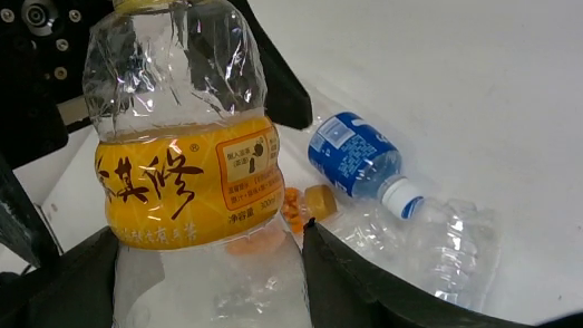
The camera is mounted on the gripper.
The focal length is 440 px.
### For this image, determine the depth of the blue-labelled bottle.
15.6 inches

### Okay, and how long is the blue-labelled bottle?
4.5 inches

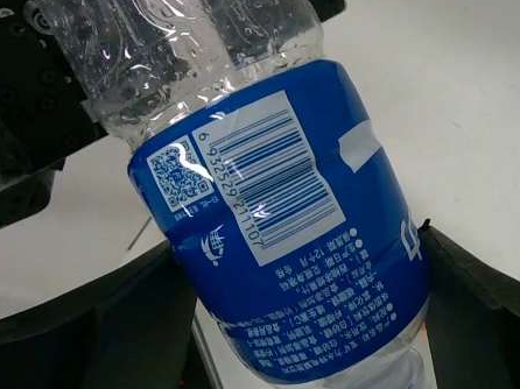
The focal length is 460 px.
### For this image, determine the depth of the blue label.
4.1 inches

